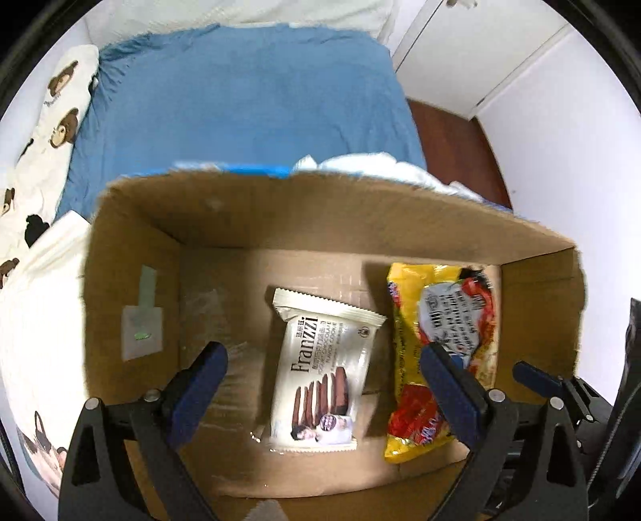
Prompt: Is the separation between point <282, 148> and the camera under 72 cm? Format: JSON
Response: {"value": true}

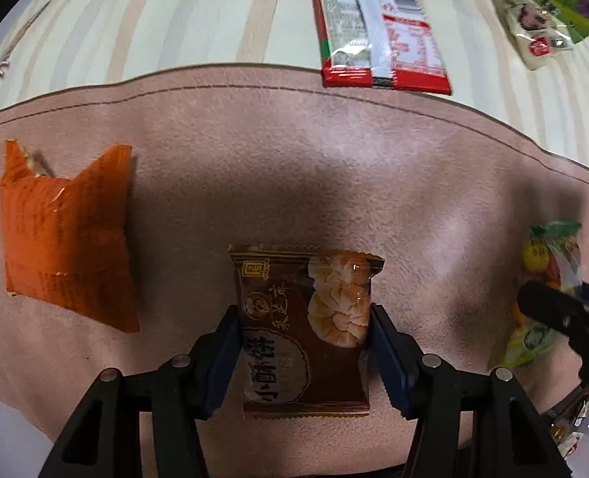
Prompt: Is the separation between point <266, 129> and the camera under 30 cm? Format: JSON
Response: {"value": true}

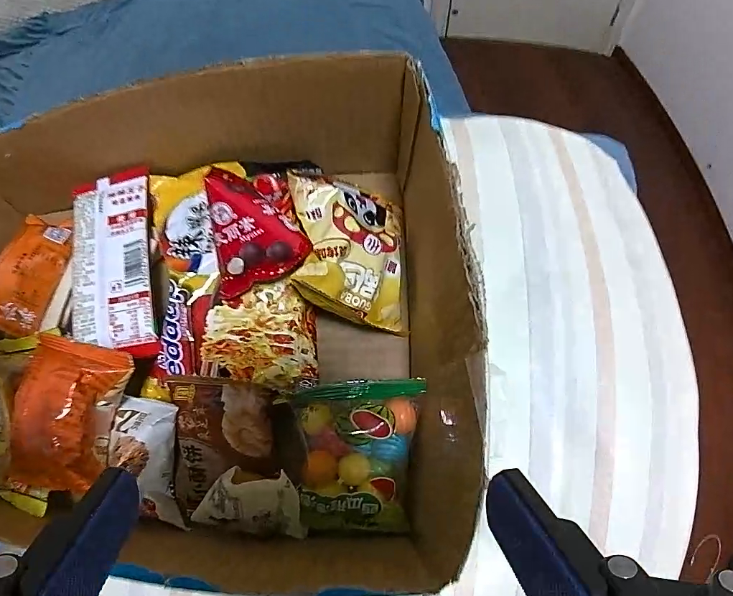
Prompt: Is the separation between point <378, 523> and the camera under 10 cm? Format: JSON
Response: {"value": false}

